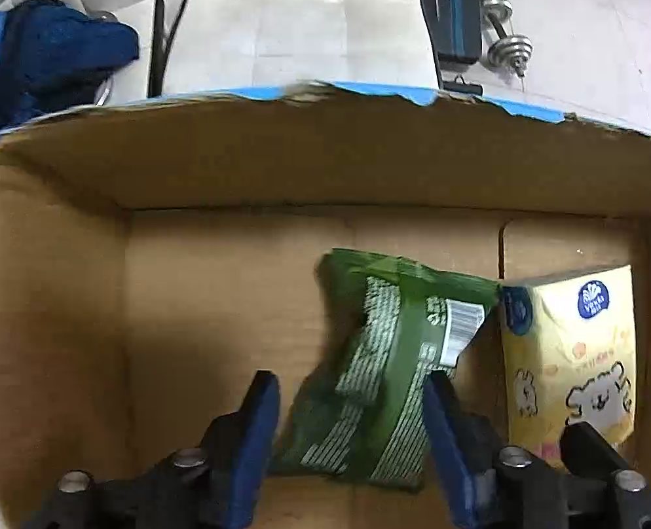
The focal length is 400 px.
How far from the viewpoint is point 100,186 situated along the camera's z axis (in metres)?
0.150

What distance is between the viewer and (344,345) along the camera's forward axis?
0.605 feet

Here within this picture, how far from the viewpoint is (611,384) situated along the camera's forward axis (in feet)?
0.487

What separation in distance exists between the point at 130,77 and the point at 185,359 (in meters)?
0.543

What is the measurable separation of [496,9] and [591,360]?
1.196 meters

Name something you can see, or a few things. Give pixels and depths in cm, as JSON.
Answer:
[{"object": "green snack bag", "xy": [384, 373], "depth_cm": 15.2}, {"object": "yellow tissue pack", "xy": [568, 347], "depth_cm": 14.9}, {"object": "cardboard box", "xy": [44, 288], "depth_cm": 12.5}]

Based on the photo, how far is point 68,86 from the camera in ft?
1.593

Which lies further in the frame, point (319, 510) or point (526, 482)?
point (319, 510)

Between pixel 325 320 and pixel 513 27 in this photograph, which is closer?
pixel 325 320

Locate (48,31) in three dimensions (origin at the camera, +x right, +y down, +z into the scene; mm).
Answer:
(-455, -381, 456)

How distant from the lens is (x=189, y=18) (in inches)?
21.71

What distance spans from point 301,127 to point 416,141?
36 millimetres

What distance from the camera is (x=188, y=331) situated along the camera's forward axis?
192 millimetres

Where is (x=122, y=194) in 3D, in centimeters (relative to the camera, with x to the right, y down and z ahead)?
(-9.2, -3.2, 16.4)

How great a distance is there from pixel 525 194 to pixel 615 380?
0.329 feet

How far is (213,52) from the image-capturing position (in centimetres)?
54.7

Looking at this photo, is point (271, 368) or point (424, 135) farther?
point (271, 368)

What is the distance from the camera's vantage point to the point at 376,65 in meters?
0.547
